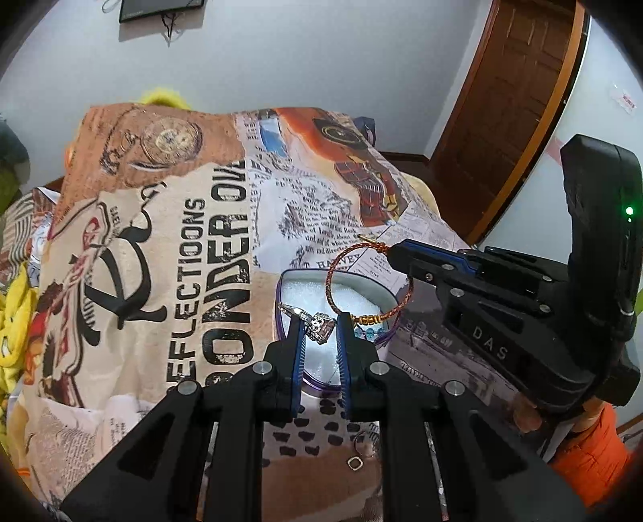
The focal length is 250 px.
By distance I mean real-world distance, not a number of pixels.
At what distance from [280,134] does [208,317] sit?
1.666 ft

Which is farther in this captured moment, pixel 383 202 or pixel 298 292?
pixel 383 202

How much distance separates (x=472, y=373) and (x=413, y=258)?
5.20 inches

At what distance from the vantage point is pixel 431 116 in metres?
1.63

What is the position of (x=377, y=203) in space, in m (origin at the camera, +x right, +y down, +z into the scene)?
(0.085, -0.084, 0.363)

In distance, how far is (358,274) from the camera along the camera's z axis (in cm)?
20.4

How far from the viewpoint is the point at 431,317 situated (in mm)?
219

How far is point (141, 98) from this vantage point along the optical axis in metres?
0.74

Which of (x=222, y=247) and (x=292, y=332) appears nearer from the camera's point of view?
(x=292, y=332)

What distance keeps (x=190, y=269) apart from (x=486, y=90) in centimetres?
208.1

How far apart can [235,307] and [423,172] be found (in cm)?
212.1

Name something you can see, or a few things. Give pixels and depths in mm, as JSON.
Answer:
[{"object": "purple-rimmed jewelry box", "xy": [386, 293], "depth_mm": 197}, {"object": "small gold earring", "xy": [356, 462], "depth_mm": 124}, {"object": "wooden door", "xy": [502, 100], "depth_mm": 1113}, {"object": "bedspread", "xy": [193, 241], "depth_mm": 212}]

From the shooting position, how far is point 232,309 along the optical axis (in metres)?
0.17

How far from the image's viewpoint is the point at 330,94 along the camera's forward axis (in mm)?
1208

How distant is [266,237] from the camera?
0.742 ft

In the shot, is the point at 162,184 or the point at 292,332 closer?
the point at 292,332

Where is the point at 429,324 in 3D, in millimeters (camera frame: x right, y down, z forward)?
(102, 62, 213)

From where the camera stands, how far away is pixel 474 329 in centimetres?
8.6
